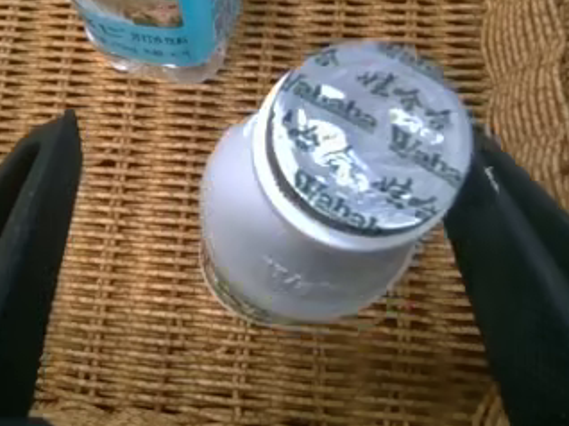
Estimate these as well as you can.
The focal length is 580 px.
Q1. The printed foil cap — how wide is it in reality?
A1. Around 34 millimetres, I'd say.

